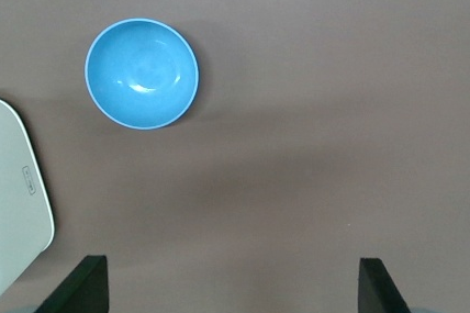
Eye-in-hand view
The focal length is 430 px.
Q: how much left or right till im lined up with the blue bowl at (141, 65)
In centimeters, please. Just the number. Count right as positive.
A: -14.8
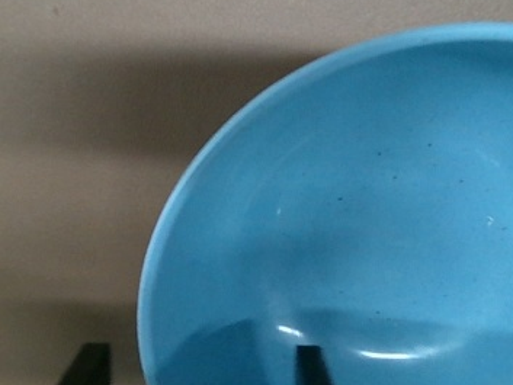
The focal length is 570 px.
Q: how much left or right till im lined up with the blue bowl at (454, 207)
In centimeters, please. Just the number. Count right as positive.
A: +7.2
